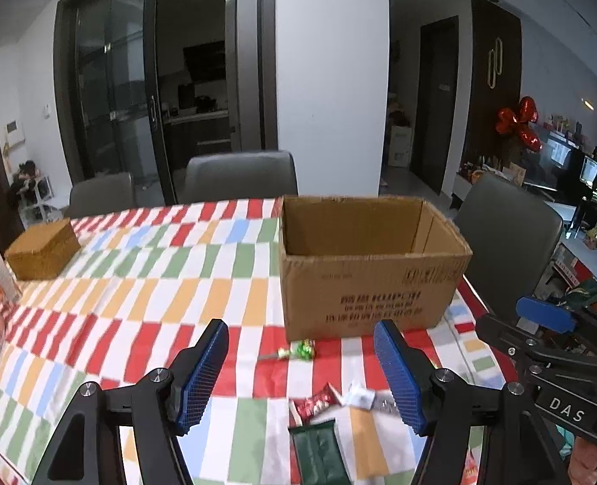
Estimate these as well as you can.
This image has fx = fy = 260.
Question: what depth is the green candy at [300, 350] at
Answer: It's 0.313 metres away.

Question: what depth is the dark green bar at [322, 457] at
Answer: It's 0.202 metres away.

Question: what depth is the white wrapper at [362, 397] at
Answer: It's 0.259 metres away.

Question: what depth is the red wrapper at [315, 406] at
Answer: It's 0.249 metres away.

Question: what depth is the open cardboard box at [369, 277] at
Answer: It's 0.275 metres away.

